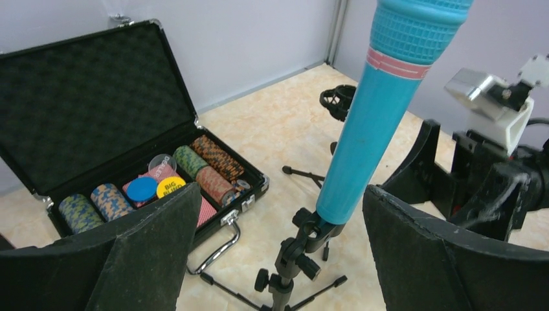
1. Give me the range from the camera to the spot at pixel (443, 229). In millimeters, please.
87 millimeters
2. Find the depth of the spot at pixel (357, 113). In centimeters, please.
18.0 centimeters
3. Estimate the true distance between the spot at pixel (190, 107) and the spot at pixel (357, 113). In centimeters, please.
46.8 centimeters
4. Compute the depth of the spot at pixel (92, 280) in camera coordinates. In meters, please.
0.066 meters
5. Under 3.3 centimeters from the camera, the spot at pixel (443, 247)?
no
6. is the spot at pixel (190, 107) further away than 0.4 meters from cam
yes
